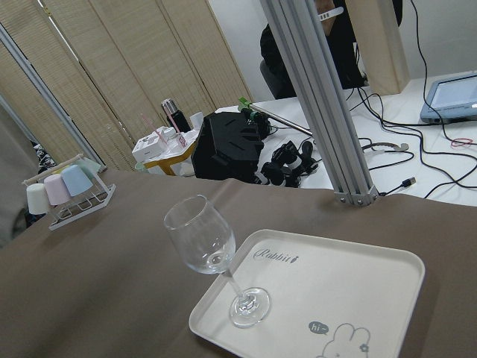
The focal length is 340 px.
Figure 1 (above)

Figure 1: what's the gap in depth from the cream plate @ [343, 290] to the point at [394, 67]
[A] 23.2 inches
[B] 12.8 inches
[A] 23.2 inches
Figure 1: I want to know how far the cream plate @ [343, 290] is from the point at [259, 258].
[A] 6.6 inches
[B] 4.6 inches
[A] 6.6 inches
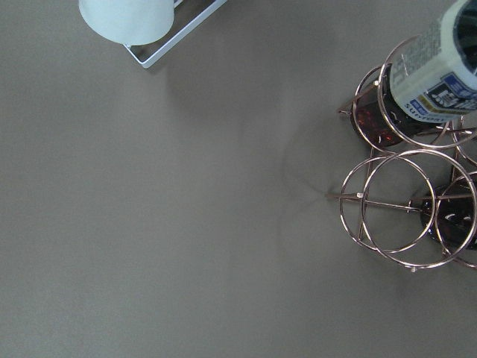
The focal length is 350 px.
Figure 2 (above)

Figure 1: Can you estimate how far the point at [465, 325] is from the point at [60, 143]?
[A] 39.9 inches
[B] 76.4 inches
[B] 76.4 inches
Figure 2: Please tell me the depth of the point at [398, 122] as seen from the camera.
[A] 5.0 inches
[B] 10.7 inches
[B] 10.7 inches
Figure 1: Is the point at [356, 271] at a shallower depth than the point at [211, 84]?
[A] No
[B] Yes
[B] Yes
